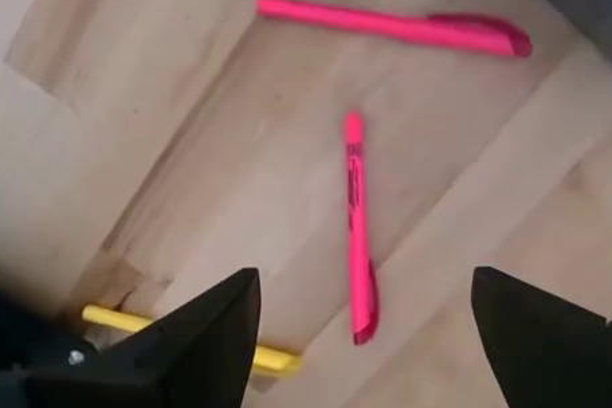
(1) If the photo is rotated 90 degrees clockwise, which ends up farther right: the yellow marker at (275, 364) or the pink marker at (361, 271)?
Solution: the pink marker
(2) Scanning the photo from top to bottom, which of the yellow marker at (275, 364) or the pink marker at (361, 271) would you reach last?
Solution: the yellow marker
